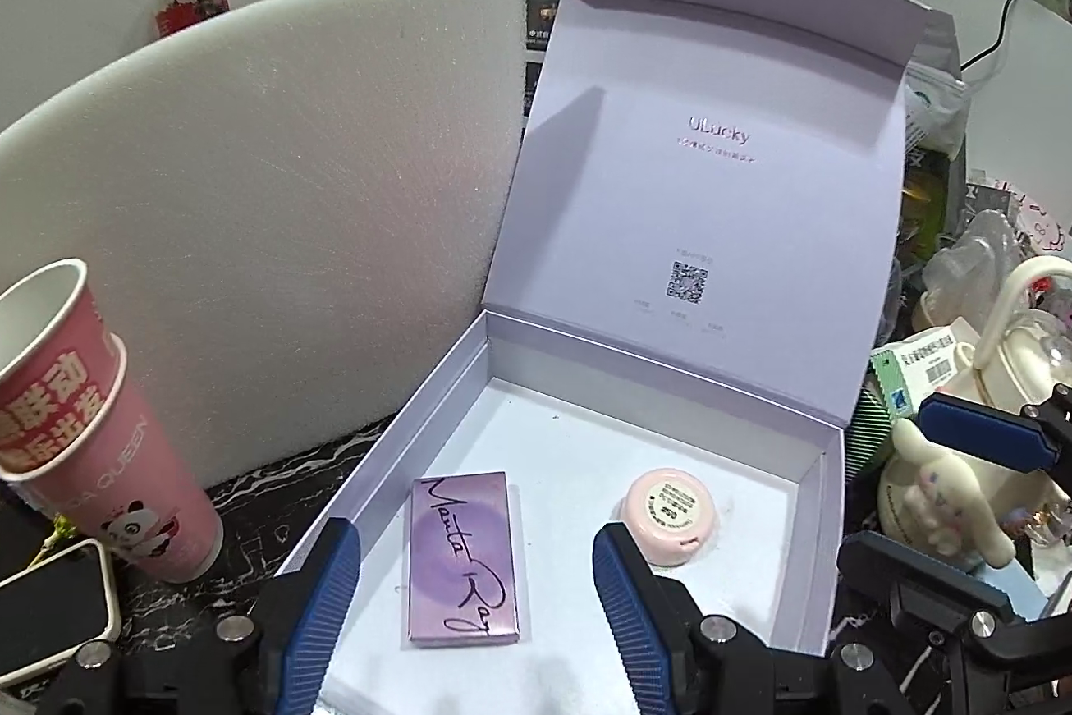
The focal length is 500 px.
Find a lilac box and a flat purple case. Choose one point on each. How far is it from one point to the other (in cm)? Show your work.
Lilac box: at (392, 444), depth: about 24.9 cm
Flat purple case: at (466, 571), depth: about 23.0 cm
Gap across the image: about 7.0 cm
Depth gap = 24.9 - 23.0 = 1.9 cm
Distance = sqrt(gap across the image^2 + depth gap^2) = sqrt(7.0^2 + 1.9^2) = 7.3 cm
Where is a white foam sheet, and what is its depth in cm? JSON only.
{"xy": [245, 239], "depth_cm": 20.8}
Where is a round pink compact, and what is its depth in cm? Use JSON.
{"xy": [671, 514], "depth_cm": 23.3}
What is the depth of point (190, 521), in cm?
23.1
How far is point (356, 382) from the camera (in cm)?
29.2
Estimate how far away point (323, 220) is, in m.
0.222
